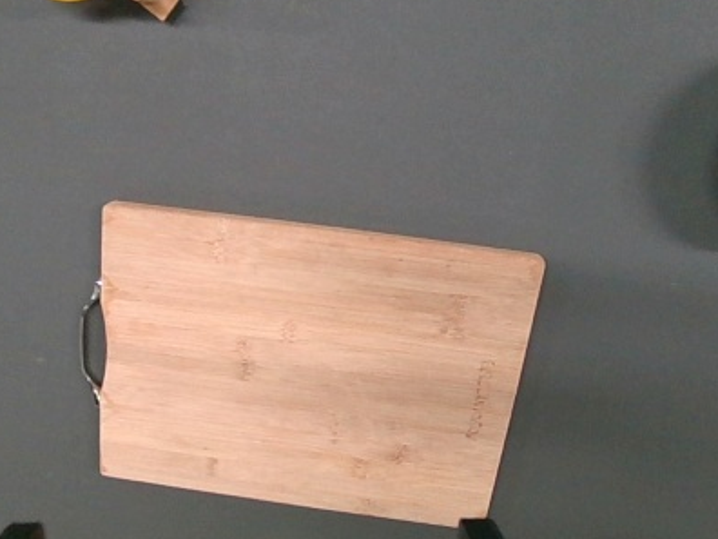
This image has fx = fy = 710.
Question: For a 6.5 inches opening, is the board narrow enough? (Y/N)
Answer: N

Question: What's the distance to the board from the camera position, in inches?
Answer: Approximately 21.8 inches.

